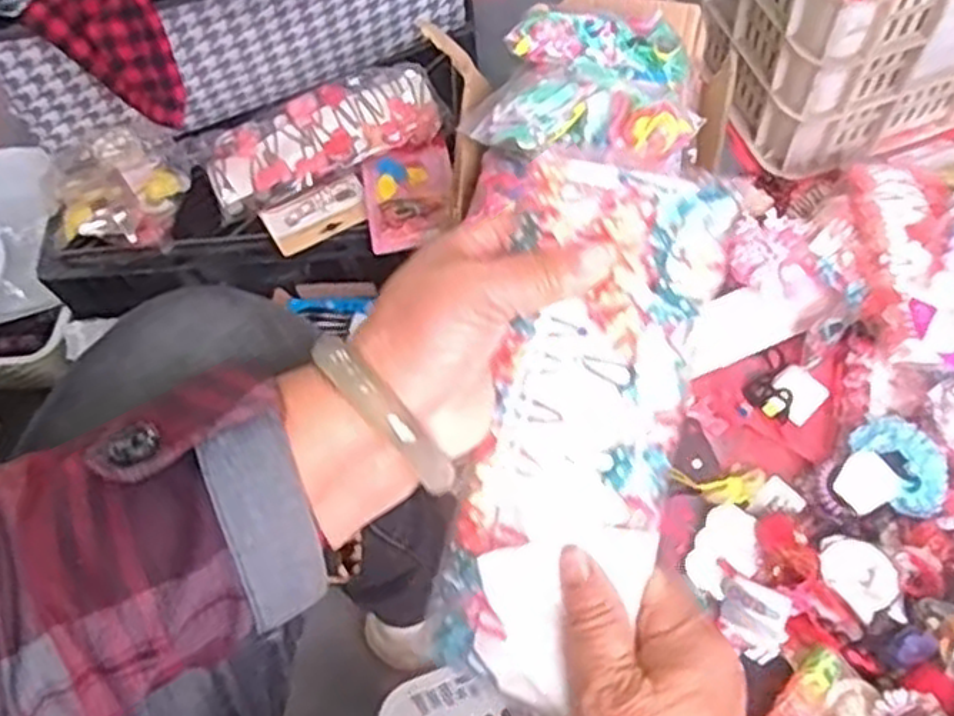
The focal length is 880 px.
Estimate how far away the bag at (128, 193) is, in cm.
76.8
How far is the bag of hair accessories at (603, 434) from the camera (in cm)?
35.0
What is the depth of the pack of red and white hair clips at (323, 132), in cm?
80.0
